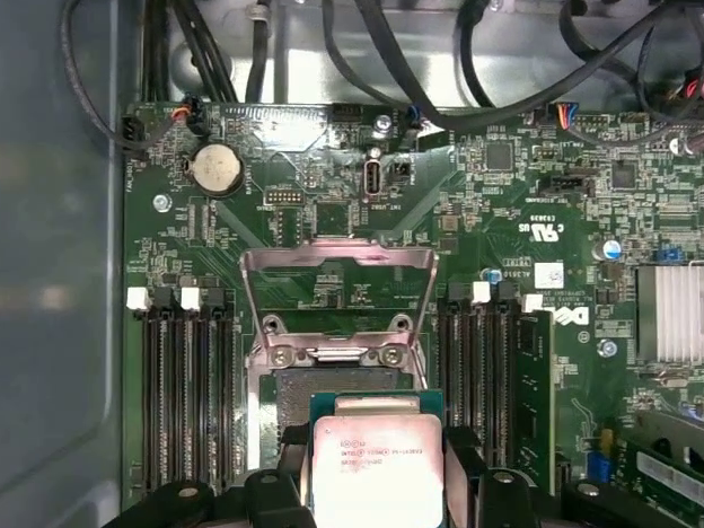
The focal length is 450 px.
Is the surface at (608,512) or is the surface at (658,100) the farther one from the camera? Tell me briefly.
The surface at (658,100), by depth.

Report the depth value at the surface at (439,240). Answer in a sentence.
I'd estimate 19.7 centimetres.

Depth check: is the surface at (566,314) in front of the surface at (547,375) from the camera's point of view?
no

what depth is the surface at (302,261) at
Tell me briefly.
Roughly 19.3 centimetres from the viewpoint.

